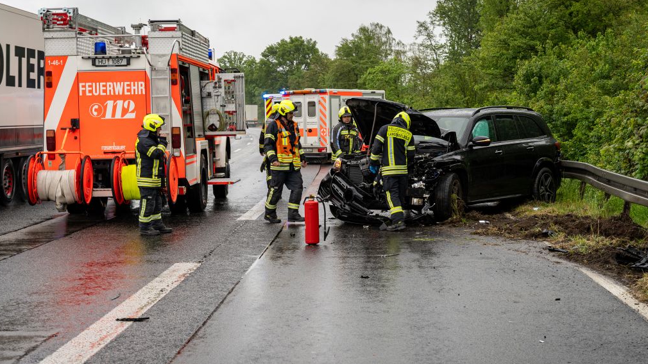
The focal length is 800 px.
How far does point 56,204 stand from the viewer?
11.8 meters

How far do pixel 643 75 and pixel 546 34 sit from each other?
20092 mm

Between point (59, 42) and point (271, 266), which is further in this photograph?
point (59, 42)

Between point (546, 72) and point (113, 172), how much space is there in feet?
44.0

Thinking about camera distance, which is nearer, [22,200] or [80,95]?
[80,95]

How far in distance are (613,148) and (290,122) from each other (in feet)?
17.5

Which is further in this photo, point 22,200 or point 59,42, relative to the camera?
point 22,200

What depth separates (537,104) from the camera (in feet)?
62.7

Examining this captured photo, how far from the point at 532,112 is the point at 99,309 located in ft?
31.3

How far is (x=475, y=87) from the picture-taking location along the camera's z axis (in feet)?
99.2

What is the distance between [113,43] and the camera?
47.2 feet

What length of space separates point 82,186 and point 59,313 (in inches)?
216

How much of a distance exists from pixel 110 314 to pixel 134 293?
0.79 metres

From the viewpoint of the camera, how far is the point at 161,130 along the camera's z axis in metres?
12.4

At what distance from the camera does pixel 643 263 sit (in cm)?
824

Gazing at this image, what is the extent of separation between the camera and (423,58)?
2412 inches

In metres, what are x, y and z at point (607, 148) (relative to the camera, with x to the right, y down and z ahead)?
(4.67, -0.54, 13.10)

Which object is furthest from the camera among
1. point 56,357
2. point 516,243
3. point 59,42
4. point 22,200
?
point 22,200

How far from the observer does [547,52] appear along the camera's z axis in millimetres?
28280

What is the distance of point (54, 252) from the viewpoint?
9.67 metres

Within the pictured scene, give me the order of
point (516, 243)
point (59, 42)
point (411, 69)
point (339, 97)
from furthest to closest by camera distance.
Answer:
point (411, 69) > point (339, 97) > point (59, 42) > point (516, 243)

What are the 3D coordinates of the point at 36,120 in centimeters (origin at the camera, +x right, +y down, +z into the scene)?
(-608, -131, 1688)

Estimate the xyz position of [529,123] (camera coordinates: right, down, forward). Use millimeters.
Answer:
(3571, -1020, 13810)
